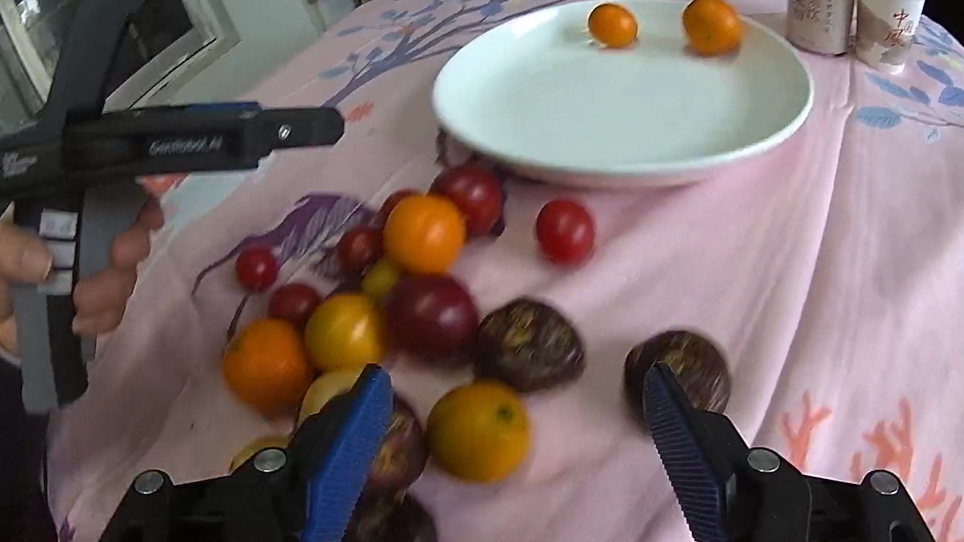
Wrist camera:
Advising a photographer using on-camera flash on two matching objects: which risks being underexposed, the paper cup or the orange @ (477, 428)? the paper cup
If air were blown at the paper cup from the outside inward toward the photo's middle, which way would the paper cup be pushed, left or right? left
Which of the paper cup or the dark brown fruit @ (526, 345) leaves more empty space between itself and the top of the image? the dark brown fruit
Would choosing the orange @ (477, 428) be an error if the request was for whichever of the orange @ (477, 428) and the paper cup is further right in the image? yes
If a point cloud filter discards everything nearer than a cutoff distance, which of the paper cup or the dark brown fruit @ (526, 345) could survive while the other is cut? the paper cup
